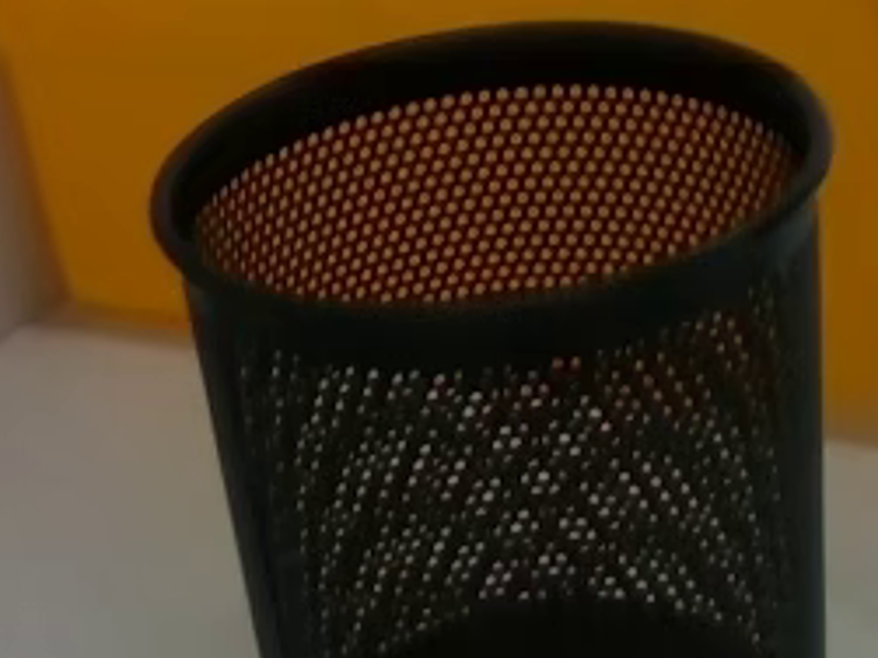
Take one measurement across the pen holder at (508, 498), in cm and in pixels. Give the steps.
True size ≈ 7.6 cm
Opposite edges: (229, 505), (820, 505)
Size in the image = 820 - 229 = 591 px
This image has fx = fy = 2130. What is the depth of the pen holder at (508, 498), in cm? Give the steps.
Depth = focal length · true size / size in the image = 2130 · 7.6 / 591 = 27.4 cm
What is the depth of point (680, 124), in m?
0.29
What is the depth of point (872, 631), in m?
0.35
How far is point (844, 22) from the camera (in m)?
0.34
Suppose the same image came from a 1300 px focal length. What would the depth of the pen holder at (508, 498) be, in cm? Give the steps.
Depth = focal length · true size / size in the image = 1300 · 7.6 / 591 = 16.7 cm
